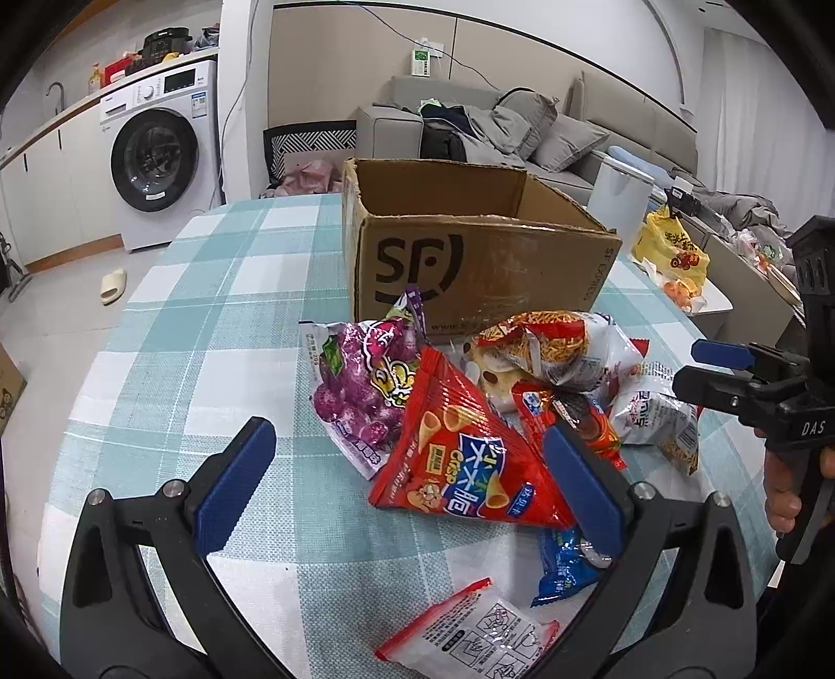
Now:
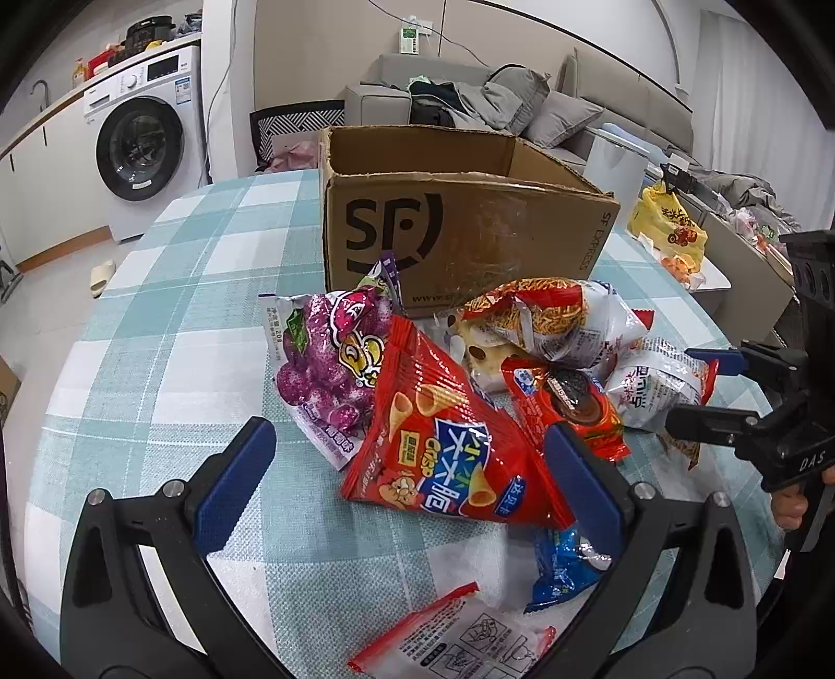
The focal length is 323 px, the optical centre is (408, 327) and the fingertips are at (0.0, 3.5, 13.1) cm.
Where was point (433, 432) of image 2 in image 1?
[457, 445]
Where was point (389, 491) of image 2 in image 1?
[416, 496]
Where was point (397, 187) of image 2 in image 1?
[424, 228]
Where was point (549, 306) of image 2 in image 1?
[555, 338]
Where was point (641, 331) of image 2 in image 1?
[637, 358]
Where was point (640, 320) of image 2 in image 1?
[636, 348]
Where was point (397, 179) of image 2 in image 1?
[425, 221]
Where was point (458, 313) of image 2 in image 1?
[473, 341]
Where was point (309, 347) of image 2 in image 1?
[344, 370]
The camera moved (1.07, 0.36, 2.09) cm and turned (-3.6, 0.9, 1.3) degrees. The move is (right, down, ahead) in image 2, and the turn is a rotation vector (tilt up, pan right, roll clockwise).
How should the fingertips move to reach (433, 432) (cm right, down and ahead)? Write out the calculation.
Same point in image 1: (457, 445)
Lens distortion: too large to triangulate
Depth ≈ 10.8 cm
Right of the camera ≈ 0.9 cm
Down from the camera ≈ 3.7 cm
Offset = (right, down, depth) - fingertips = (0.9, 3.7, 10.8) - (0.0, 3.5, 13.1) = (0.9, 0.2, -2.3) cm
Between the fingers? yes
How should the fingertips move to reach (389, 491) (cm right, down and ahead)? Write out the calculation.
Same point in image 1: (416, 496)
Lens distortion: too large to triangulate
Depth ≈ 11.3 cm
Right of the camera ≈ -0.7 cm
Down from the camera ≈ 6.3 cm
Offset = (right, down, depth) - fingertips = (-0.7, 6.3, 11.3) - (0.0, 3.5, 13.1) = (-0.7, 2.8, -1.8) cm
Between the fingers? no
